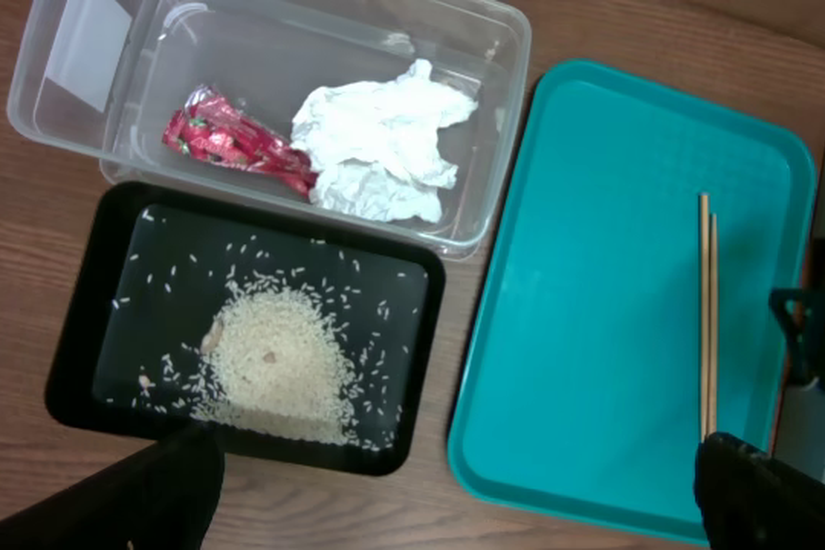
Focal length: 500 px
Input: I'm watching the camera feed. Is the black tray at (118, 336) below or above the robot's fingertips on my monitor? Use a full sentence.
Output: The black tray at (118, 336) appears above the robot's fingertips in the 2D image.
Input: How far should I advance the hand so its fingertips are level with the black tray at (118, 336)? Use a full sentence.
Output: For the fingertips to be even with the black tray at (118, 336), the arm must advance 26.6 centimeters.
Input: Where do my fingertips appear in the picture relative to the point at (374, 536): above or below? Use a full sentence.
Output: In the picture, the fingertips are above the point at (374, 536).
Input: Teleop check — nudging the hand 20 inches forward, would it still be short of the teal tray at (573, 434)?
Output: no
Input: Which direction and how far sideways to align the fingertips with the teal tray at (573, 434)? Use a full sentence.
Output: Relative to the jaws, the side-to-side position of the teal tray at (573, 434) is 10.4 centimeters to the right.
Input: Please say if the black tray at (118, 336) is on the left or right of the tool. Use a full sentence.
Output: Measured against the claw, the black tray at (118, 336) lies left.
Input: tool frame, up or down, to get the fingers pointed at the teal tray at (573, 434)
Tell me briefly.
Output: You'd move down.
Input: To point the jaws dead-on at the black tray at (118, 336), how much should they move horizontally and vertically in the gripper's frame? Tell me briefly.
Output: It's 27.8 centimeters to the left and 14.7 centimeters down.
